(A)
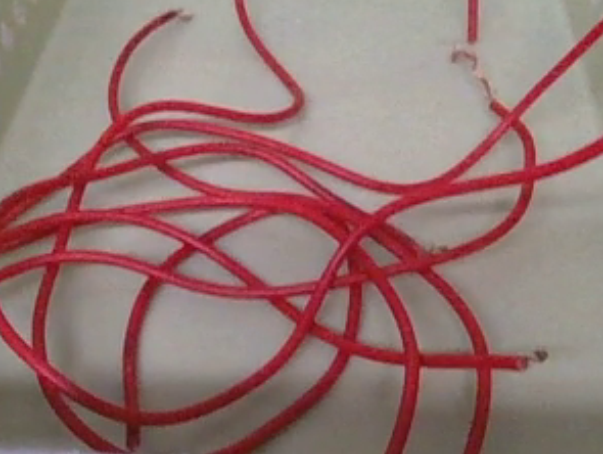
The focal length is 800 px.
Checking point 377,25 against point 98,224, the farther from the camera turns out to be point 377,25.
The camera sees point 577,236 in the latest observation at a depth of 222 millimeters.
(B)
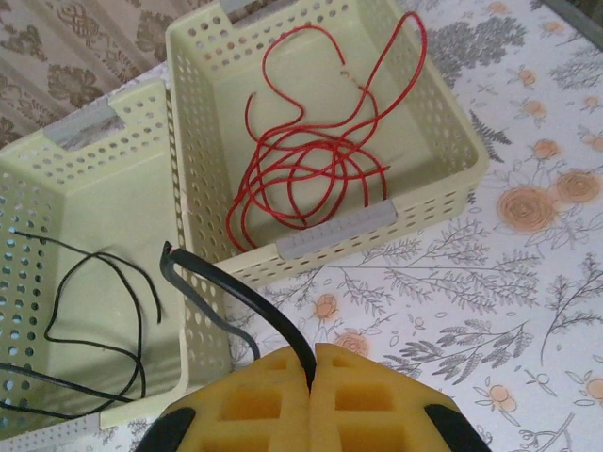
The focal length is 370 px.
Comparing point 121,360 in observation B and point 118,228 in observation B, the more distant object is point 118,228 in observation B.
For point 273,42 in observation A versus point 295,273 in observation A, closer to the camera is point 295,273 in observation A.
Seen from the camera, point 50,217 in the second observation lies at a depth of 415 millimeters.
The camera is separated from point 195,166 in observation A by 241 millimeters.
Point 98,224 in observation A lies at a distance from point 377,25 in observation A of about 132 millimeters.
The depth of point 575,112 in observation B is 303 millimeters.
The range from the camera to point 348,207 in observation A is 218 millimeters.
